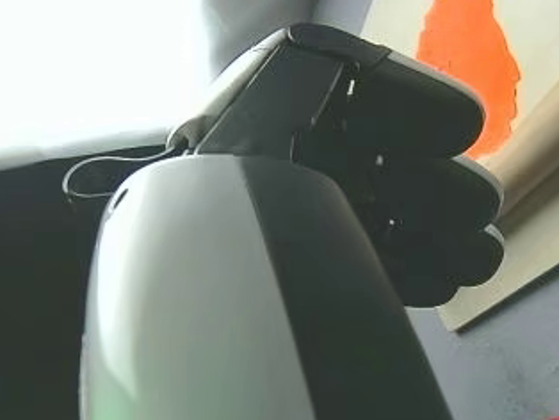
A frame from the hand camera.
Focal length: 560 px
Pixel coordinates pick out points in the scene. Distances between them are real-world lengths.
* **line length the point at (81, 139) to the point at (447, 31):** 40.5 centimeters
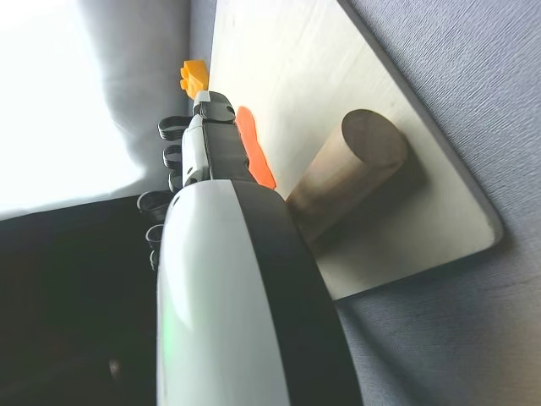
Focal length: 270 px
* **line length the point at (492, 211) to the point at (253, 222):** 7.6 centimeters
